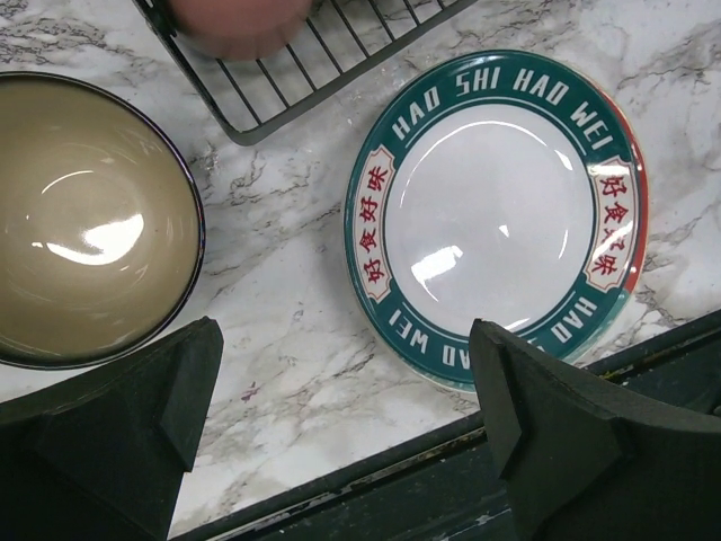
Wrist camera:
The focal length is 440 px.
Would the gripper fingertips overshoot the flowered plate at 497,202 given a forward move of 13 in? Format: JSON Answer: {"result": true}
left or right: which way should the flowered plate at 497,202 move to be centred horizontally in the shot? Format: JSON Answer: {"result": "left"}
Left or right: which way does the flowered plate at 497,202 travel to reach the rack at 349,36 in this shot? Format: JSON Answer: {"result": "left"}
